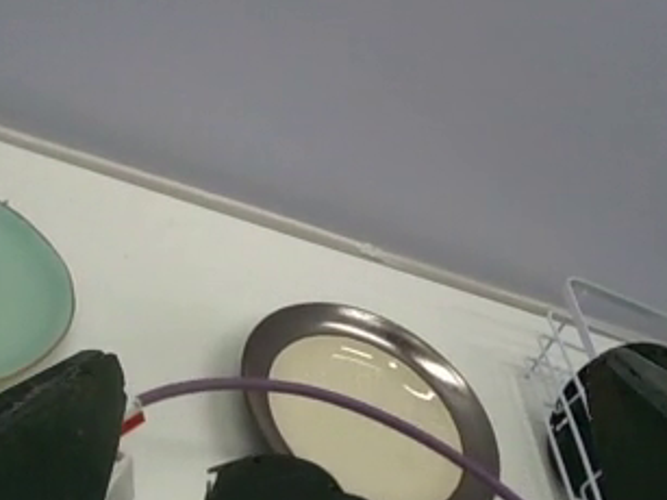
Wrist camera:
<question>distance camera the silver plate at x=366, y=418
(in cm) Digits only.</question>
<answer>66.1</answer>
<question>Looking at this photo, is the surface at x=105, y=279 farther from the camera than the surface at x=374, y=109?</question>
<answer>no</answer>
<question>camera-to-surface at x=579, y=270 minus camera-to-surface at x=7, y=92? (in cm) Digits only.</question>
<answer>21.2</answer>
